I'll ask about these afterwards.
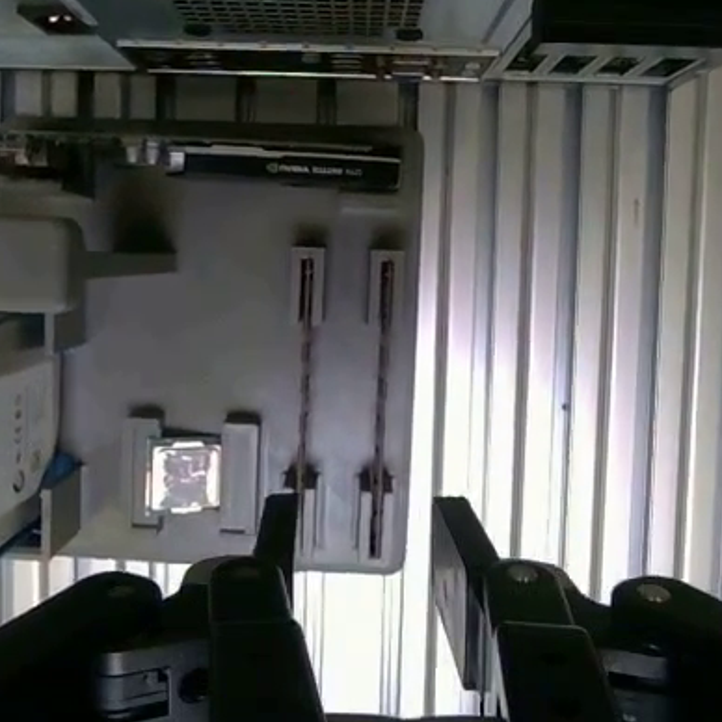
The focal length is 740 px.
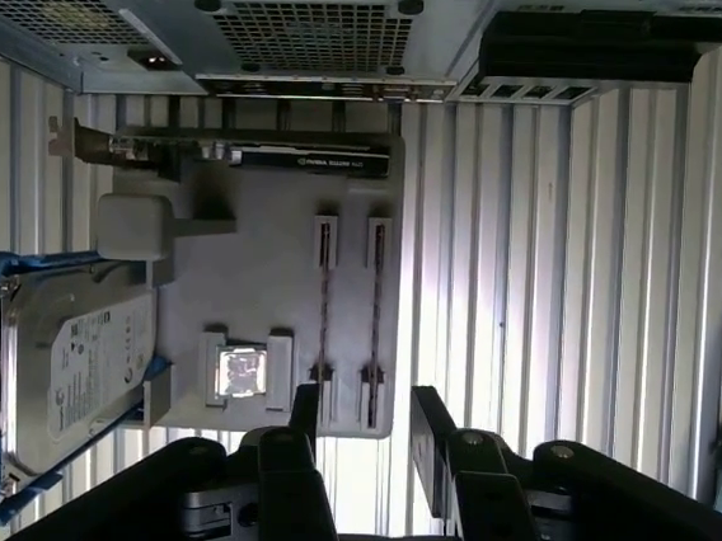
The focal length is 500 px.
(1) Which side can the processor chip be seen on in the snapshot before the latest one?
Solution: Left.
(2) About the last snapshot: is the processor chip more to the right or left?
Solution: Left.
